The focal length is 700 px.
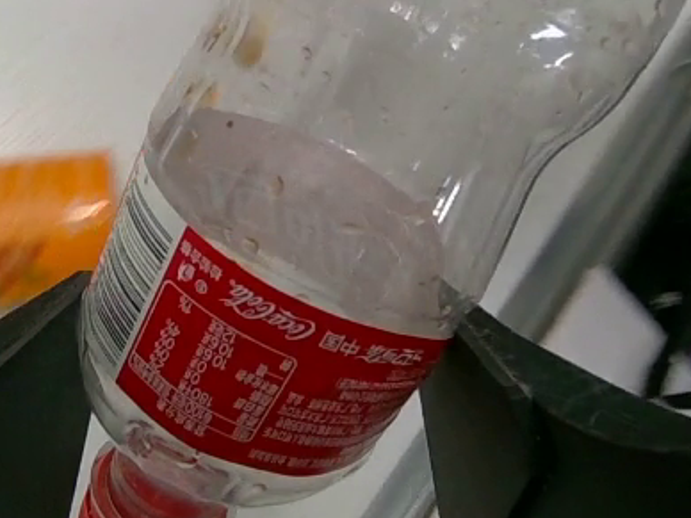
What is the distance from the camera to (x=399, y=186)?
0.111 m

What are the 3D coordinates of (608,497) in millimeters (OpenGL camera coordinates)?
(22, -20, -61)

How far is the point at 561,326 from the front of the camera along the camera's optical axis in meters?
0.453

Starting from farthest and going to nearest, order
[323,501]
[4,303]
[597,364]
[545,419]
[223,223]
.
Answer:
[597,364] → [323,501] → [4,303] → [223,223] → [545,419]

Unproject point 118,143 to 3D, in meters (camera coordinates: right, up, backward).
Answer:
(-0.117, 0.060, -0.350)

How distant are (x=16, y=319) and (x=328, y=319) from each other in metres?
0.052

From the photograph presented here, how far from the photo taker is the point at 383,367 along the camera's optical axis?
10.9cm

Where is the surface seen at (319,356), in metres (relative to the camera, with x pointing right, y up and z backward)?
(-0.004, -0.014, -0.104)

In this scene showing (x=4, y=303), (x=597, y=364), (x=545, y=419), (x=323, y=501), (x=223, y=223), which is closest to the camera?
(x=545, y=419)

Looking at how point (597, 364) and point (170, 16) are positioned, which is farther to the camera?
point (597, 364)

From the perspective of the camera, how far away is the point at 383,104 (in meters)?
0.112

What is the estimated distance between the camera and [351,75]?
11.2cm

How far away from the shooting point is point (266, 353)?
0.103 meters

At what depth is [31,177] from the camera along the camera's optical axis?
266 mm

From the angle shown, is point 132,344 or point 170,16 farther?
point 170,16

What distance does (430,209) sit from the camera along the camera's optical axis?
0.369ft

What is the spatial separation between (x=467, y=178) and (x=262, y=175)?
1.35 inches

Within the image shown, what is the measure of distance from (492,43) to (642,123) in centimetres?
46.1

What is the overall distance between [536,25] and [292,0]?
0.040 m

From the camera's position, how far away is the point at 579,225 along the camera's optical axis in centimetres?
48.2

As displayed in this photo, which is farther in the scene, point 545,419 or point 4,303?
point 4,303

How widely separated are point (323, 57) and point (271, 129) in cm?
1.5
